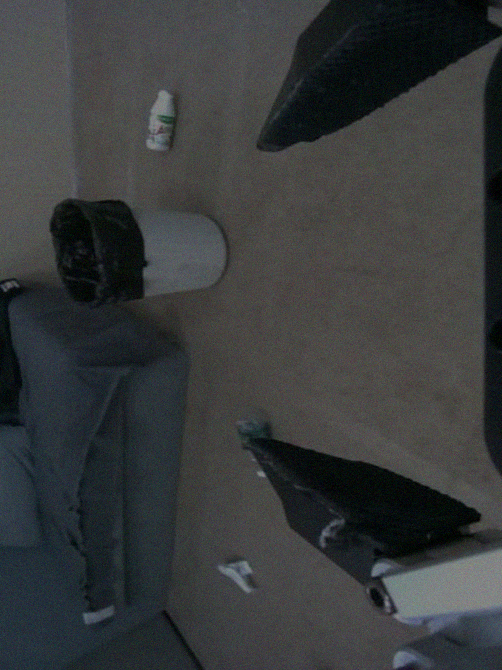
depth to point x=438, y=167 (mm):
523
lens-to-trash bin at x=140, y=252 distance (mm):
743
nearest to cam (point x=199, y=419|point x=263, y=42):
point x=263, y=42
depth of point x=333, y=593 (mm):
875
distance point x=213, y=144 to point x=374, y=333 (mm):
563
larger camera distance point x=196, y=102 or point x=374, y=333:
point x=196, y=102
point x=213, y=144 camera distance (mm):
840
